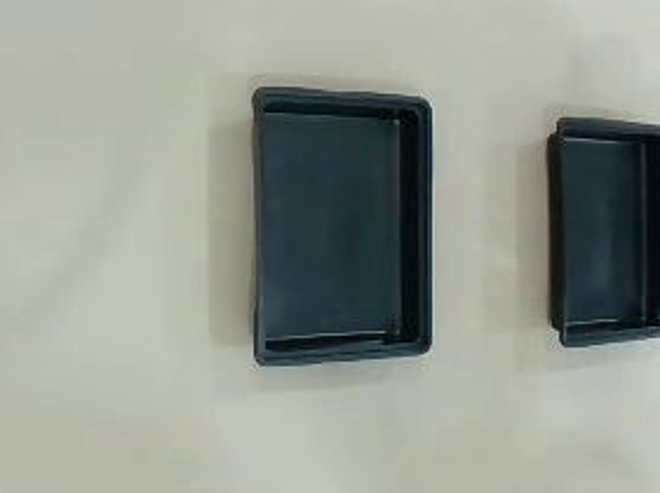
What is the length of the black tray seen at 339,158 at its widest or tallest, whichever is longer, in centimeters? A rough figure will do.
Roughly 19 centimeters.
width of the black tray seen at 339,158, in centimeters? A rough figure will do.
Around 13 centimeters, I'd say.
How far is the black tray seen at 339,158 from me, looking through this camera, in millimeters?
That's 608 millimeters.
